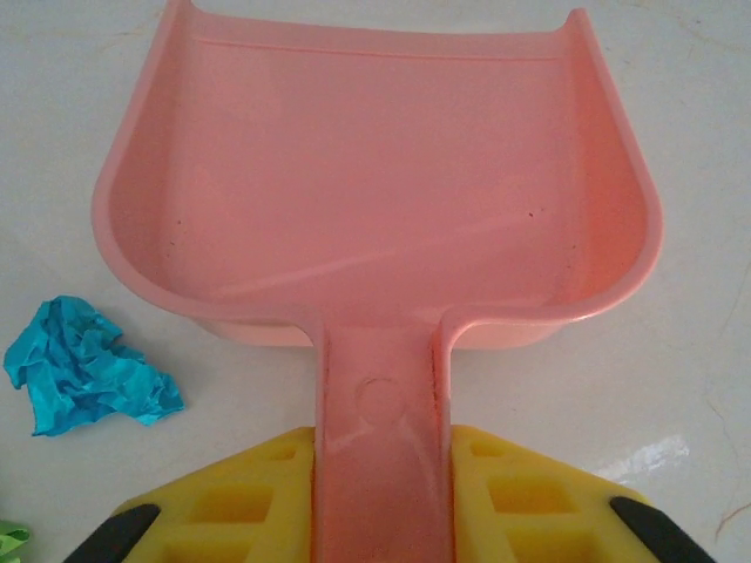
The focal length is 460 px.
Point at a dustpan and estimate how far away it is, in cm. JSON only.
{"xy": [376, 199], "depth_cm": 14.6}
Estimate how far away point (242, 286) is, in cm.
13.4
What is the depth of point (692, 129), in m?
0.177
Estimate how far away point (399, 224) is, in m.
0.144
